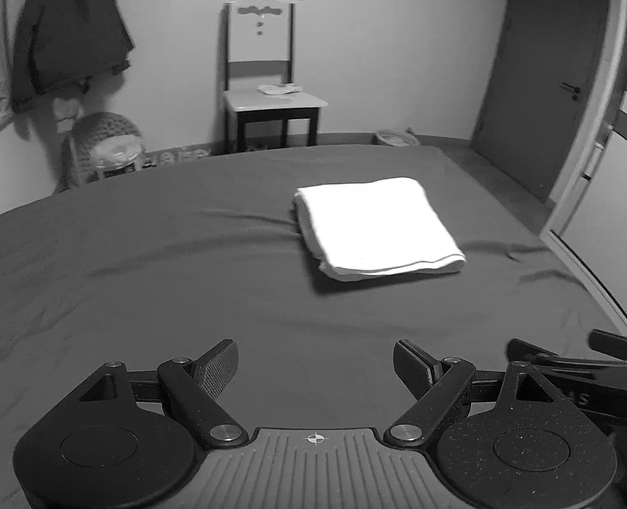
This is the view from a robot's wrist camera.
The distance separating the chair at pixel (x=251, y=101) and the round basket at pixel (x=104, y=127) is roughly 822 mm.
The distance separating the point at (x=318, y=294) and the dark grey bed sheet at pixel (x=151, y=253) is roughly 251 mm.
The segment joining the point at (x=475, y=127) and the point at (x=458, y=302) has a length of 2541 mm.
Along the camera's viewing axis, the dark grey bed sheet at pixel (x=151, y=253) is 408 mm out.
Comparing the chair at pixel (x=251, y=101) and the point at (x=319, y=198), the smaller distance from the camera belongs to the point at (x=319, y=198).
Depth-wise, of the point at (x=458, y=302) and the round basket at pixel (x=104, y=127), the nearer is the point at (x=458, y=302).
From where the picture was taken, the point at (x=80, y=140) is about 1173 mm away.
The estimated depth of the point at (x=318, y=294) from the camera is 387 mm.
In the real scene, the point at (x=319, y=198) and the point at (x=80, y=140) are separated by 1486 mm, point to point.
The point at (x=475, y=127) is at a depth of 2276 mm.
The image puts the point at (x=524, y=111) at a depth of 1773 mm.
